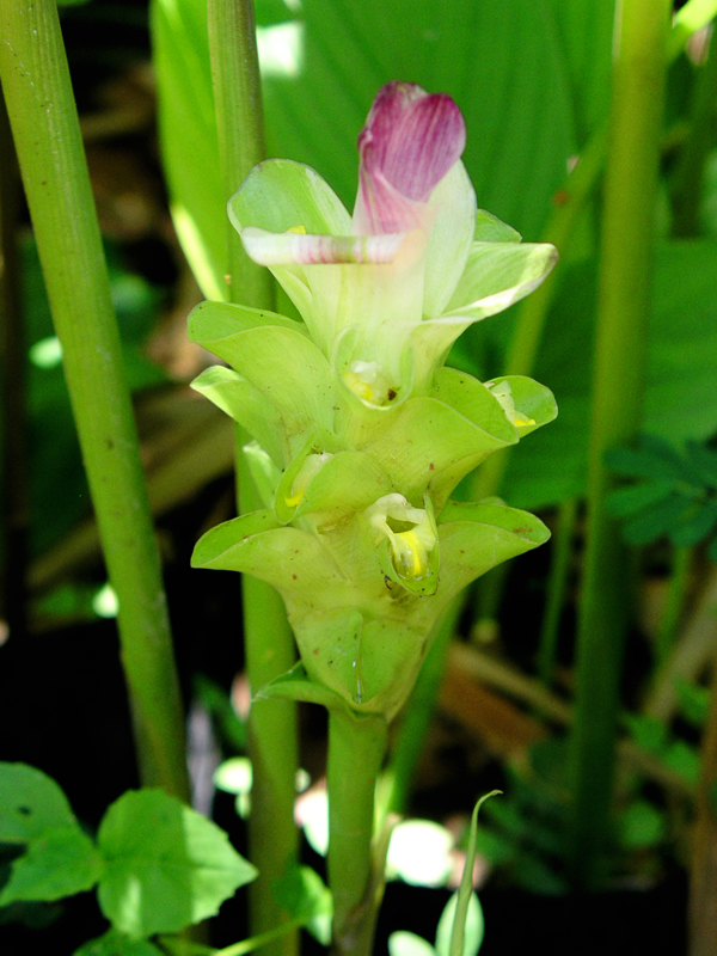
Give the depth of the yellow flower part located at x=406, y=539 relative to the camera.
25.7cm
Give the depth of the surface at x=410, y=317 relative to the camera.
25.7cm
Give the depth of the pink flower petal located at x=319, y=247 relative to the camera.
23.7cm
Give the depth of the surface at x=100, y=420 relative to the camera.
31.2cm
